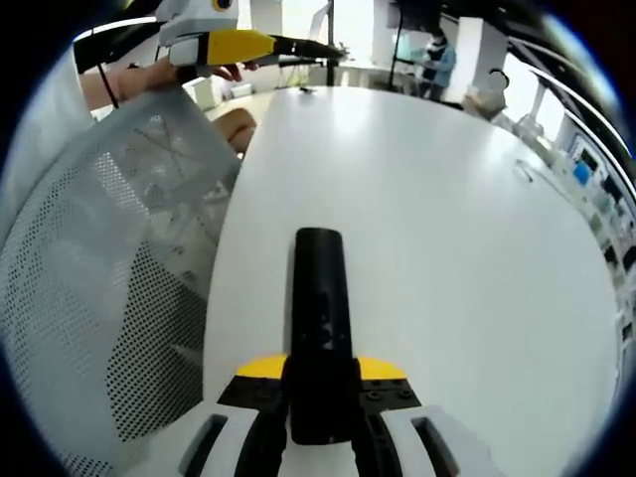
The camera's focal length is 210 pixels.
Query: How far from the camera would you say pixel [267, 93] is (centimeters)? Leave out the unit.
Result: 274
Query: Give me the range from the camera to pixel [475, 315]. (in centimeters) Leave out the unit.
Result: 14
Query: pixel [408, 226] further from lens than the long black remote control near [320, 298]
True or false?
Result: true
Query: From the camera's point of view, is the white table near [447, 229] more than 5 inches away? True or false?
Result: true
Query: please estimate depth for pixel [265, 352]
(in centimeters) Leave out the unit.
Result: 13
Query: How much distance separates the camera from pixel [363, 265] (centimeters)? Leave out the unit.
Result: 16
